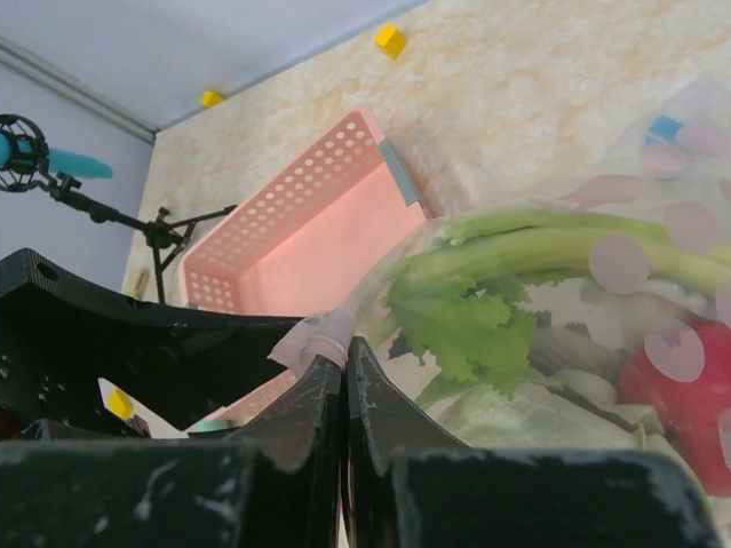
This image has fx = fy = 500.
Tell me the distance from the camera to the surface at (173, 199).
About 811 mm
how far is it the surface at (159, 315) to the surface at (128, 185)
About 860 mm
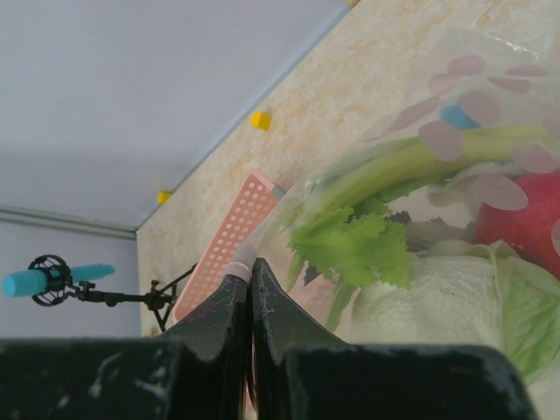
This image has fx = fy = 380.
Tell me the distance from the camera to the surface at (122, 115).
About 697 mm
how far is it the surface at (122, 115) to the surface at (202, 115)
About 150 mm
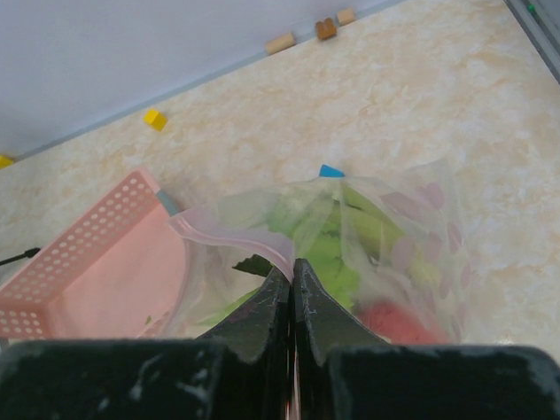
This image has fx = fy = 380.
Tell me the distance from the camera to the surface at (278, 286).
About 111 mm
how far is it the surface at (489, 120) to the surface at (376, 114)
About 149 mm
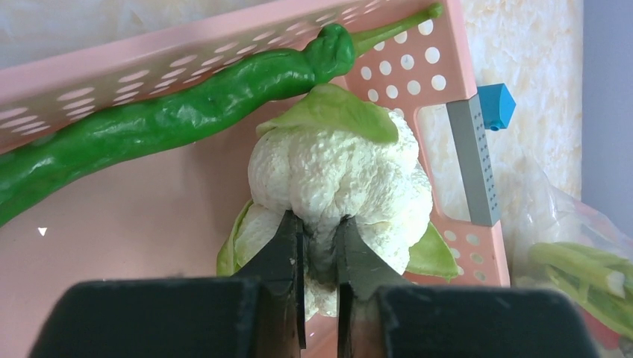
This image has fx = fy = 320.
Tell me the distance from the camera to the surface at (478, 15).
About 312 mm
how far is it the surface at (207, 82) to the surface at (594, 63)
About 632 mm
